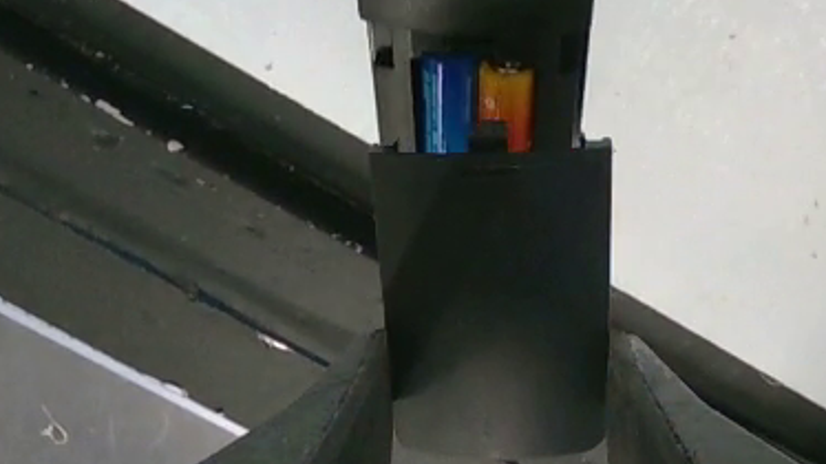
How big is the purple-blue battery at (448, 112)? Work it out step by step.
True span ≈ 1.5 cm
Opposite edges: (448, 54), (448, 153)
Span in pixels = 153 − 54 = 99 px
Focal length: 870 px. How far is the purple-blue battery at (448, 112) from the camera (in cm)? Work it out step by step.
Distance = focal length × true span / span in pixels = 870 × 1.5 / 99 = 13.2 cm
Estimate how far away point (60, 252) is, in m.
0.36
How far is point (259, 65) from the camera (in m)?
0.30
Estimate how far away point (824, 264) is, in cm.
31.5
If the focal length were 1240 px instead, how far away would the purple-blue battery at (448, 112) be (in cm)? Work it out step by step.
Distance = focal length × true span / span in pixels = 1240 × 1.5 / 99 = 18.8 cm
